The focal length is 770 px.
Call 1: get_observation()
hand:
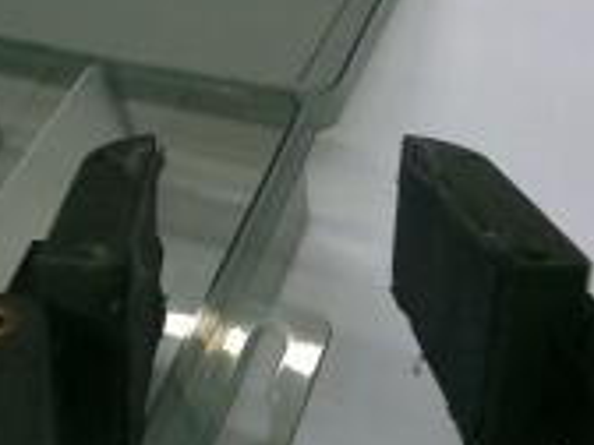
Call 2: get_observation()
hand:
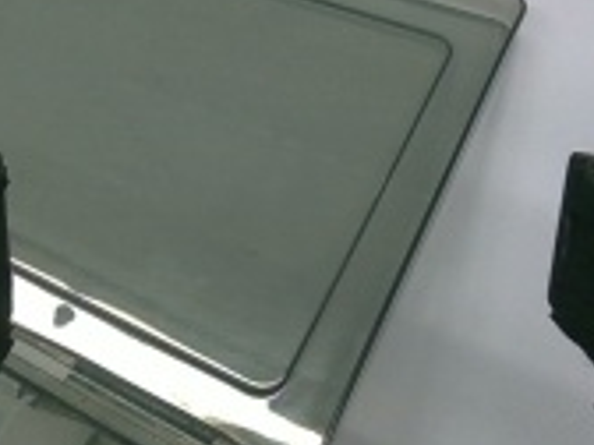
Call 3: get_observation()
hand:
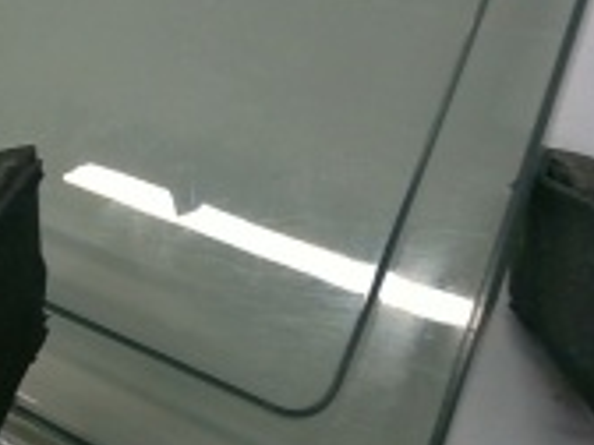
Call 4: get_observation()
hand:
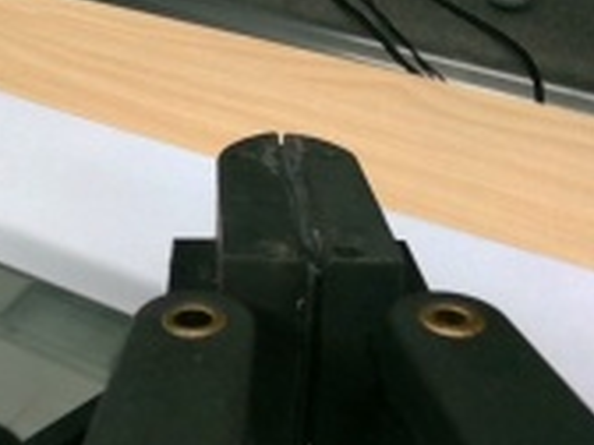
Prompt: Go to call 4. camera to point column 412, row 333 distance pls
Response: The range from the camera to point column 412, row 333 is 7.3 centimetres.

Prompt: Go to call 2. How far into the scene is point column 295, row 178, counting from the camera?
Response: Point column 295, row 178 sits 19.7 centimetres from the camera.

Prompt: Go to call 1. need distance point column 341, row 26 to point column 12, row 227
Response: distance from point column 341, row 26 to point column 12, row 227 is roughly 11.7 centimetres

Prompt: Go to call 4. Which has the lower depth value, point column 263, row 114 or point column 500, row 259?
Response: For point column 263, row 114 versus point column 500, row 259, closer to the camera is point column 500, row 259.

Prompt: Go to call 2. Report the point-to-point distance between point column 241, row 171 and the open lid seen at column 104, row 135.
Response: The Euclidean distance from point column 241, row 171 to the open lid seen at column 104, row 135 measures 4.1 centimetres.

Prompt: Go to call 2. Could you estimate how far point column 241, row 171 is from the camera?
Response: Point column 241, row 171 sits 20.0 centimetres from the camera.

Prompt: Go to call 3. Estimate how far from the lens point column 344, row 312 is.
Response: In camera coordinates, point column 344, row 312 has a depth of 11.0 centimetres.

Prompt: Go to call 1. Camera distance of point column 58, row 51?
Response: Looking through the camera, point column 58, row 51 is about 17.3 centimetres away.

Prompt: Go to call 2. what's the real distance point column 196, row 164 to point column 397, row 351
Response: Point column 196, row 164 and point column 397, row 351 sit about 6.9 centimetres from each other.

